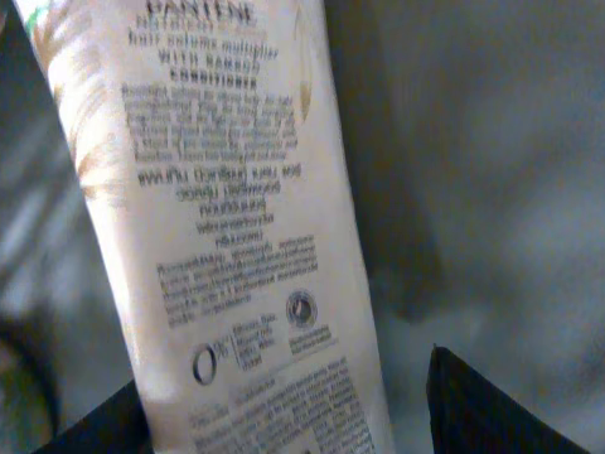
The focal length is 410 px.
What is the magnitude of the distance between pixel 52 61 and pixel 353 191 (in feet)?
0.234

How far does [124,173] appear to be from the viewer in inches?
2.42

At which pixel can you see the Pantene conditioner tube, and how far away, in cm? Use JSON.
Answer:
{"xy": [227, 227], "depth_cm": 7.0}

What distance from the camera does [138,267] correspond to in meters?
0.061

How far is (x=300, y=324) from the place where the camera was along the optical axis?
0.254 feet

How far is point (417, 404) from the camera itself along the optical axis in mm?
109

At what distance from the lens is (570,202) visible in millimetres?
99

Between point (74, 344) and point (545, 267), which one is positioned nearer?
point (545, 267)

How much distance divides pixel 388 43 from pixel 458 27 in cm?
1.7

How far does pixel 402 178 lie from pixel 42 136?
108 millimetres

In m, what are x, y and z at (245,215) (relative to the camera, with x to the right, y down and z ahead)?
(-0.010, -0.002, 0.073)

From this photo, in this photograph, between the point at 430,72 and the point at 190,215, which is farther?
the point at 430,72

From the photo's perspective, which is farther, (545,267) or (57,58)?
(545,267)

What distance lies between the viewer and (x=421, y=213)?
10.6 centimetres

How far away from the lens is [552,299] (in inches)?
3.96

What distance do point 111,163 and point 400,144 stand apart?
2.78 inches

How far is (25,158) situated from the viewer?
0.126 m

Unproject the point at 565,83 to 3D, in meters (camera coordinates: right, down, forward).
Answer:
(0.064, -0.035, 0.098)
